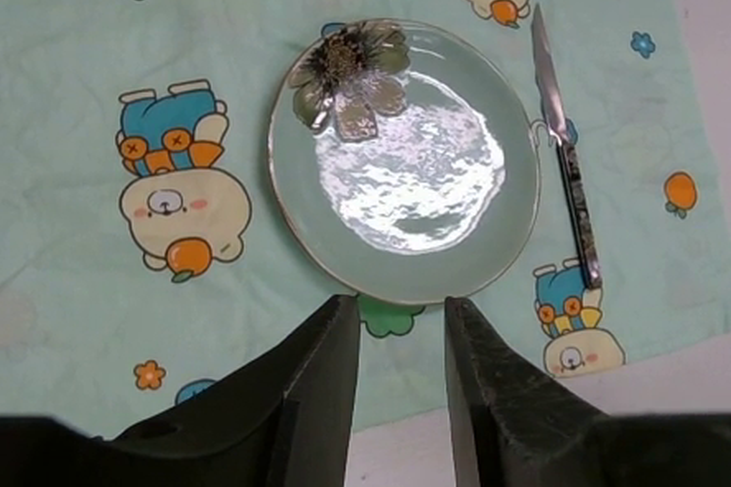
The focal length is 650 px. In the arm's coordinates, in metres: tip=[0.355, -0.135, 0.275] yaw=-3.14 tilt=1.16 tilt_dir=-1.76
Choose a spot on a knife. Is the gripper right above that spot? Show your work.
Knife: at (555, 120)
Going straight down, the gripper lands at: (236, 359)
Error right in the picture: about 0.232 m
Error up in the picture: about 0.189 m
Picture right, in the arm's axes = (cos(yaw), sin(yaw)) = (cos(-3.14), sin(-3.14)) = (-1.000, -0.002)
Picture up, in the arm's axes = (-sin(yaw), cos(yaw)) = (0.002, -1.000)
Move = error right * picture right + error up * picture up = 0.232 * (-1.000, -0.002) + 0.189 * (0.002, -1.000) = (-0.232, -0.189) m
Goal = tip + move = (0.355, -0.135) + (-0.232, -0.189) = (0.123, -0.324) m
Length of the move = sqrt((-0.232)^2 + (-0.189)^2) = 0.299 m
Lined up (within 0.02 m)? 0.299 >= 0.02, so no
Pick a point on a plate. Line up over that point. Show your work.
Plate: at (415, 211)
Going straight down, the gripper lands at: (236, 359)
Error right in the picture: about 0.112 m
Error up in the picture: about 0.101 m
Picture right, in the arm's axes = (cos(yaw), sin(yaw)) = (cos(-3.14), sin(-3.14)) = (-1.000, -0.002)
Picture up, in the arm's axes = (-sin(yaw), cos(yaw)) = (0.002, -1.000)
Move = error right * picture right + error up * picture up = 0.112 * (-1.000, -0.002) + 0.101 * (0.002, -1.000) = (-0.112, -0.101) m
Goal = tip + move = (0.355, -0.135) + (-0.112, -0.101) = (0.243, -0.236) m
Length of the move = sqrt((-0.112)^2 + (-0.101)^2) = 0.151 m
Lined up already (within 0.02 m)? 0.151 >= 0.02, so no
